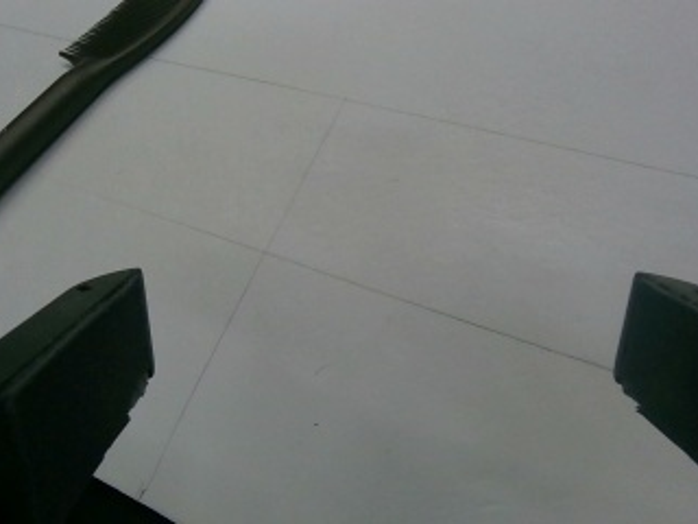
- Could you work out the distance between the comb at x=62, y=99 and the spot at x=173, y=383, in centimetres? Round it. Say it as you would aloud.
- seventeen centimetres
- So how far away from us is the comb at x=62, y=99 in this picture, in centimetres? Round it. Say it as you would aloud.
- twenty-five centimetres
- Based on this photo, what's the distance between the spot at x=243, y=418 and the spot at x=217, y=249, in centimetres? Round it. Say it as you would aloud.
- eight centimetres
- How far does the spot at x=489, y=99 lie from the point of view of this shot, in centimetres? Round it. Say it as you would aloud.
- twenty-three centimetres
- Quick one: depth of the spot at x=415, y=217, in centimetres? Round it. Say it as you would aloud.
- twenty-one centimetres
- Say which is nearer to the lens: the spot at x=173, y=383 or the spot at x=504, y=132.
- the spot at x=173, y=383
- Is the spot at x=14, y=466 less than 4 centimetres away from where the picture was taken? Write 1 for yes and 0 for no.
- 0
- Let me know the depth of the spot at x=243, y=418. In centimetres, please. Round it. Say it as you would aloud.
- eighteen centimetres
